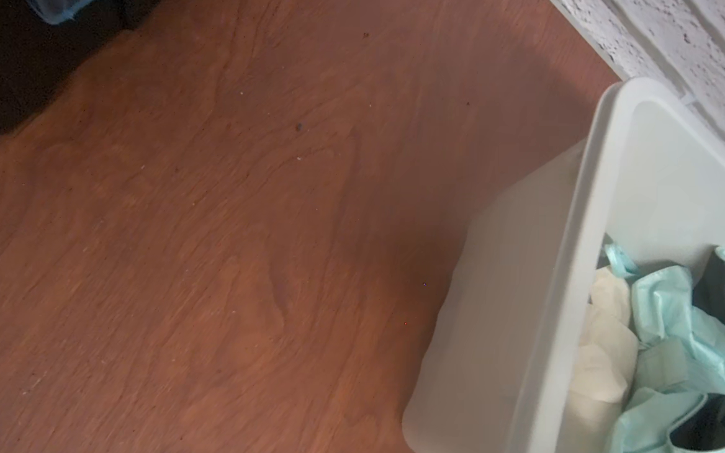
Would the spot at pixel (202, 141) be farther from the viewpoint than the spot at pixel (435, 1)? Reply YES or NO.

NO

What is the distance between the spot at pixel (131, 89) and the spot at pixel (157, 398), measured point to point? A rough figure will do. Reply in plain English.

The spot at pixel (157, 398) lies at a distance from the spot at pixel (131, 89) of about 165mm.

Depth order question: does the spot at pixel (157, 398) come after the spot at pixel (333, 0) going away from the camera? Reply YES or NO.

NO

